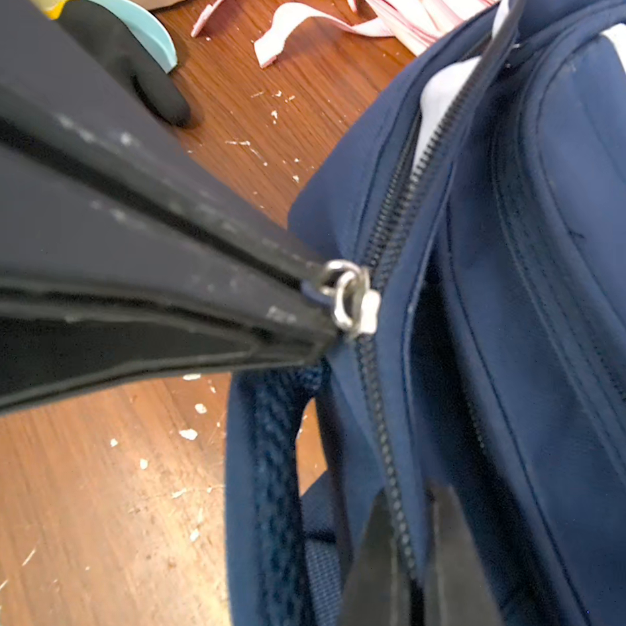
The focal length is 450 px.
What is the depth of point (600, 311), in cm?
12.0
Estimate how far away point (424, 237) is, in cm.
9.6
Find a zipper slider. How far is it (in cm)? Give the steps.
Pixel: (346, 279)
Endpoints: (334, 260), (370, 335)
Size in pixels = √((370 - 334)² + (335 - 260)²) = 83 px
Real size ≈ 1.6 cm
Distance from the camera = focal length · real size / size in pixels = 450 · 1.6 / 83 = 8.7 cm
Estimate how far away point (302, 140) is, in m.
0.33
